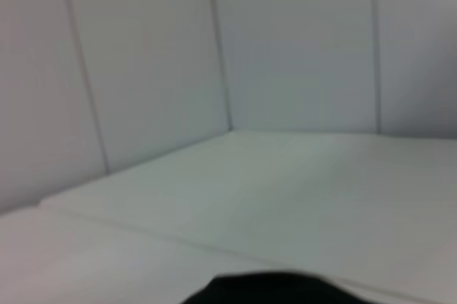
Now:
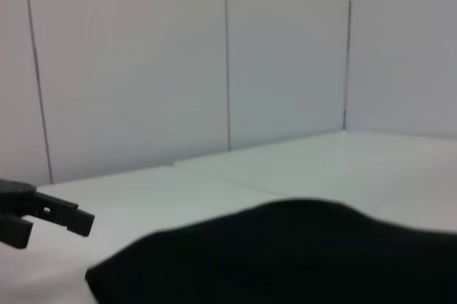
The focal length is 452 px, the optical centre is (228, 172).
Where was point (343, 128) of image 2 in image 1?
[230, 129]
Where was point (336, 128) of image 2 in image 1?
[223, 131]
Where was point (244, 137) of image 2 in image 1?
[122, 156]
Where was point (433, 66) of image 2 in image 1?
[304, 61]
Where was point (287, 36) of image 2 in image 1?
[154, 41]
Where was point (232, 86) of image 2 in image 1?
[98, 103]
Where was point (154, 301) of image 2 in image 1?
out of view
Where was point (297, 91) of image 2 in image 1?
[174, 98]
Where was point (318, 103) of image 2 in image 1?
[199, 107]
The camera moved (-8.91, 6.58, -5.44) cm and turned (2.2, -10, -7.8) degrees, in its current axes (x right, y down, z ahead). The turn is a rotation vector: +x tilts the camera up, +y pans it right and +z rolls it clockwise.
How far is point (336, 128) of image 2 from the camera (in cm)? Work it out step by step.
In image 1: (223, 131)
Lens distortion: small
With the camera's turn undone = (223, 131) rotated by (-2.2, 10, 7.8) degrees = (307, 153)
Disparity in x = 307 - 336 = -29 px
Pixels from centre = 307 - 228 = 79 px
Depth = (focal length * move right - pixels from centre * move ahead) / disparity = (452 * (-8.91) - 79 * (-5.44)) / (-29) = (-4027.32 - (-429.76)) / (-29) = -3597.56 / (-29) = 124.1 cm
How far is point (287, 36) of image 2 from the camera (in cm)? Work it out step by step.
In image 1: (154, 41)
Lens distortion: small
With the camera's turn undone = (154, 41) rotated by (-2.2, 10, 7.8) degrees = (251, 57)
Disparity in x = 251 - 287 = -36 px
Pixels from centre = 251 - 228 = 23 px
Depth = (focal length * move right - pixels from centre * move ahead) / disparity = (452 * (-8.91) - 23 * (-5.44)) / (-36) = (-4027.32 - (-125.12)) / (-36) = -3902.2 / (-36) = 108.4 cm
